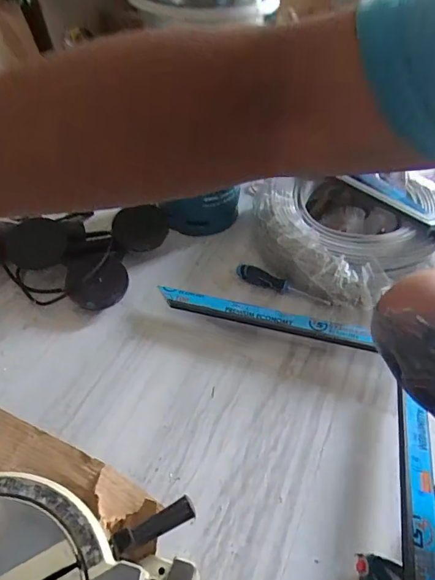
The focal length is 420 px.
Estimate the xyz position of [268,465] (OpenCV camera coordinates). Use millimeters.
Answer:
(78, 268, 650)

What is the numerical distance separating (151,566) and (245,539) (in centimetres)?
12.8

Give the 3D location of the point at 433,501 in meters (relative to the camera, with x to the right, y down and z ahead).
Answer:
(0.277, 0.271, 0.543)

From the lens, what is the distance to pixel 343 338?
0.753 metres

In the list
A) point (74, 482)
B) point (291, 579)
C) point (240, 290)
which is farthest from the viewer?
point (240, 290)

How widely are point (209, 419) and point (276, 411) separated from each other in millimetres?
112

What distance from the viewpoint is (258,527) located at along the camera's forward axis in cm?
58.6

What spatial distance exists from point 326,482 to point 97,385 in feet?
1.279

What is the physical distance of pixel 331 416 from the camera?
2.298 ft

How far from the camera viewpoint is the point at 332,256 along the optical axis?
809 millimetres

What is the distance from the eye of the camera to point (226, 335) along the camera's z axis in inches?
32.93

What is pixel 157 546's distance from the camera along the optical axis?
55.8cm

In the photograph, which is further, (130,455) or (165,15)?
(165,15)

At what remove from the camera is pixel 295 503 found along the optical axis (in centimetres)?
61.0

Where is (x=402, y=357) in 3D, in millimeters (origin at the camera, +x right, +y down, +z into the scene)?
(199, 72, 456)

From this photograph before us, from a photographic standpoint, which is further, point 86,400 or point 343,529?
point 86,400

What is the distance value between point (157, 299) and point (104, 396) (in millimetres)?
240

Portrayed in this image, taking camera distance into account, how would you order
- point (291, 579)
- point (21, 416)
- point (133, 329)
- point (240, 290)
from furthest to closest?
point (240, 290) → point (133, 329) → point (21, 416) → point (291, 579)

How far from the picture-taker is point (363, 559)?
539mm

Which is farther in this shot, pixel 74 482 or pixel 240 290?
pixel 240 290

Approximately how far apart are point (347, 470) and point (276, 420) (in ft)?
0.424

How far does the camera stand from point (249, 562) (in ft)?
1.840

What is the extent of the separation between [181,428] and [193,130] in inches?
21.07
